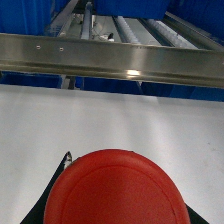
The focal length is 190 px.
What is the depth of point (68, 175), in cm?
7.7
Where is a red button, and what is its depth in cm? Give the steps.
Location: (116, 196)
Endpoints: (52, 186), (176, 186)
Size in the image = 176 - 52 = 124 px
True size ≈ 4.7 cm
Distance = focal length · true size / size in the image = 190 · 4.7 / 124 = 7.2 cm
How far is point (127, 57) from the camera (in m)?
0.474
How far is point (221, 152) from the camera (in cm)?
47.2
